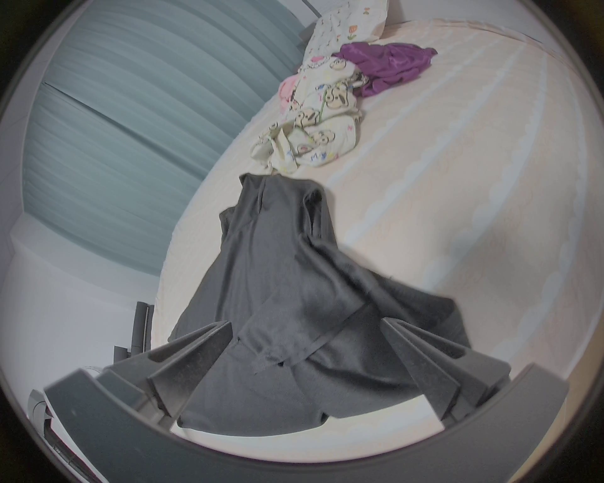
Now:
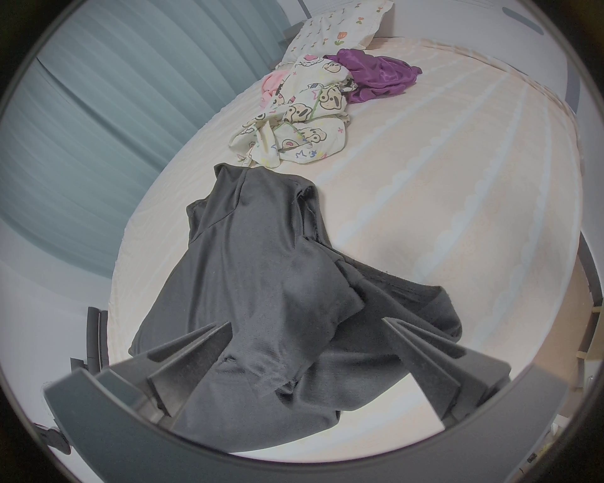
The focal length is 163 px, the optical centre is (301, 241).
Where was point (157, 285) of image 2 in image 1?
[195, 282]
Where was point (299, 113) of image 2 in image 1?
[308, 117]
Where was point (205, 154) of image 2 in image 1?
[238, 163]
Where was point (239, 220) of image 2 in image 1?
[261, 224]
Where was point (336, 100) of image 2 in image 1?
[342, 98]
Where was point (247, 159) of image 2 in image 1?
[269, 167]
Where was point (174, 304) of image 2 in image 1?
[207, 299]
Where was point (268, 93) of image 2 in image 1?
[285, 100]
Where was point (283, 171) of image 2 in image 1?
[299, 175]
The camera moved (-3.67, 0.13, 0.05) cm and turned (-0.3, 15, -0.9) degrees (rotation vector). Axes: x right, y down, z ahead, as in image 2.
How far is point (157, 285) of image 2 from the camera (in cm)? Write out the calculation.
Same point in image 1: (195, 282)
Lens distortion: too large to triangulate
Depth by eye ≈ 29.1 cm
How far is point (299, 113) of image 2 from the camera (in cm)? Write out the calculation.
Same point in image 1: (308, 117)
Lens distortion: too large to triangulate
Depth by eye ≈ 19.8 cm
